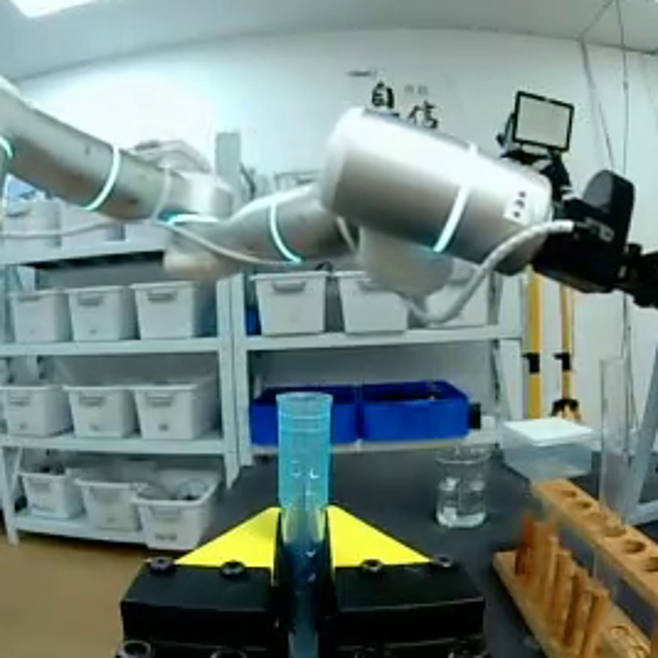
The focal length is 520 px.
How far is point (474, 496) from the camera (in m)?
0.544
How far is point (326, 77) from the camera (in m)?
2.573
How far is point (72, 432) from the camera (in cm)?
218.7
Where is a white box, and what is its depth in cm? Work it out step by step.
Position in the image: (287, 296)
Opposite edges: (257, 303), (324, 303)
Apparent span = 324 - 257 = 67 px
Actual span ~ 25.4 cm
Distance = focal length * actual span / apparent span = 520 * 25.4 / 67 = 197.1 cm
